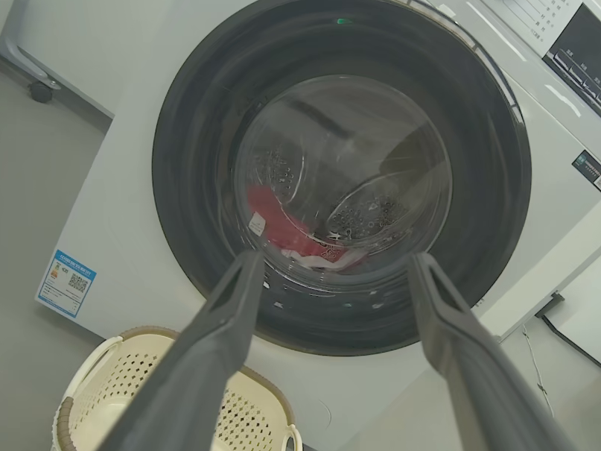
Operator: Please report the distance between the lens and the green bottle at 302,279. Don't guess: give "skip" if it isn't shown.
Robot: skip
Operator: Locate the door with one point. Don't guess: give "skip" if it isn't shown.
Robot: 194,163
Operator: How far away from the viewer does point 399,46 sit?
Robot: 34.2 cm
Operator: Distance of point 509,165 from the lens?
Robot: 36.2 cm
